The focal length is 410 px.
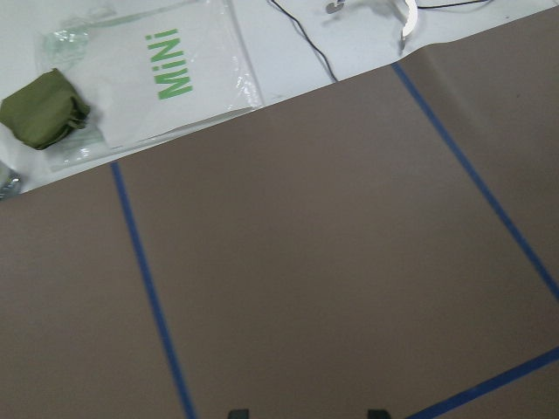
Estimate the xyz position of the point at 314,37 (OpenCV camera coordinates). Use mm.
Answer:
(62, -312, 724)

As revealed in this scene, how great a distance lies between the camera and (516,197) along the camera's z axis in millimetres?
471

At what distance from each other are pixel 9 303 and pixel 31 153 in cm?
28.9

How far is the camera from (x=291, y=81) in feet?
2.25

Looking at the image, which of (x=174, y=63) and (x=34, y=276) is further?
(x=174, y=63)

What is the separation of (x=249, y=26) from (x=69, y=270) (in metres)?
0.52

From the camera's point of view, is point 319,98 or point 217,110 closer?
point 319,98

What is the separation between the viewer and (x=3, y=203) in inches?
19.76

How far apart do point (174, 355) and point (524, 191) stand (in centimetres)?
43.4

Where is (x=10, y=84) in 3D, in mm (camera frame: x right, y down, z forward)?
(-467, -221, 700)

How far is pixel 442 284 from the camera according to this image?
1.429 feet

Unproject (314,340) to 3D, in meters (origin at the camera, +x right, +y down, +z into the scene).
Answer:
(0.035, 0.134, 0.421)

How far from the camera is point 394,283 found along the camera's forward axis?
1.442 feet

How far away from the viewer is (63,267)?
466 millimetres

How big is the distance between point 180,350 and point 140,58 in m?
0.53

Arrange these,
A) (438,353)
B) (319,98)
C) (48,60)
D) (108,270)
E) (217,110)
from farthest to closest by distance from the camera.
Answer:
(48,60), (217,110), (319,98), (108,270), (438,353)

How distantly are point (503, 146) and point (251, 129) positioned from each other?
12.35 inches

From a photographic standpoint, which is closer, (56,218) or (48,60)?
(56,218)

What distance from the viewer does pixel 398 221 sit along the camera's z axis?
468 millimetres

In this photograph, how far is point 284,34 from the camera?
730 millimetres

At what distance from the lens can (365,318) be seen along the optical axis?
42.6 cm

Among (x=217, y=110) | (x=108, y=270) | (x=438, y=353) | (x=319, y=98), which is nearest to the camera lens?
(x=438, y=353)

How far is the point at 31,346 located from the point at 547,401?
1.719ft
